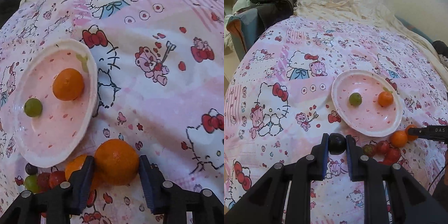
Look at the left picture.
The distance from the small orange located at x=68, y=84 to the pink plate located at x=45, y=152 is 10.8 centimetres.
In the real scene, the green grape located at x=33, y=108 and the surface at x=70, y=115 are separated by 7.4 centimetres, point to point.
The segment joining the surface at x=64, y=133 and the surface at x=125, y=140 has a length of 9.1 centimetres.
